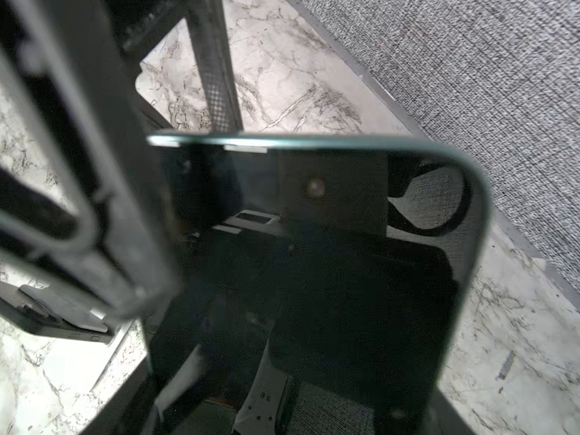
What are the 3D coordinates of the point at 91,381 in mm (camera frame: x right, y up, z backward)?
(-231, -177, -287)

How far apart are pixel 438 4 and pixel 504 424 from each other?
539mm

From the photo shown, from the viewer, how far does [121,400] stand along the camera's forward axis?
0.07 metres

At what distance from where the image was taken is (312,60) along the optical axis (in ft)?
1.60

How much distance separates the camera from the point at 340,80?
1.595ft

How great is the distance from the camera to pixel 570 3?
1.019ft

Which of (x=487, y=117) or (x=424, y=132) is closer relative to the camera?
(x=487, y=117)

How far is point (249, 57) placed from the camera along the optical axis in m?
0.47

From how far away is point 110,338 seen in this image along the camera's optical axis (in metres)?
0.27

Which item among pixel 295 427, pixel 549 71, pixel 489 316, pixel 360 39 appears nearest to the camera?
pixel 295 427

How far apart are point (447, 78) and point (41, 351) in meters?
0.67

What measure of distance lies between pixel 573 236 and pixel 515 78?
23.6 centimetres

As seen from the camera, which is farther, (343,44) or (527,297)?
(343,44)

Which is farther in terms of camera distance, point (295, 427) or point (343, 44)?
point (343, 44)

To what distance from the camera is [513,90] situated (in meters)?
0.39

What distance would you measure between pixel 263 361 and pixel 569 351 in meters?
0.54

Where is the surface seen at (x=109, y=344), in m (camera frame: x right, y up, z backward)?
(-0.217, -0.143, -0.299)

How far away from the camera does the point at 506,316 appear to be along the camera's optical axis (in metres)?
0.41

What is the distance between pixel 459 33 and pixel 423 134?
14.9 cm

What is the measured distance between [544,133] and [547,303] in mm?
230

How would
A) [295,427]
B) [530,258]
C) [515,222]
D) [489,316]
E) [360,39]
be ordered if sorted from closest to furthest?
[295,427], [489,316], [530,258], [515,222], [360,39]

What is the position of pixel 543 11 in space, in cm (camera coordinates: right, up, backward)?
(29.4, 22.6, -32.6)

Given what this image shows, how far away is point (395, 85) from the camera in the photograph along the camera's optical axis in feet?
1.66
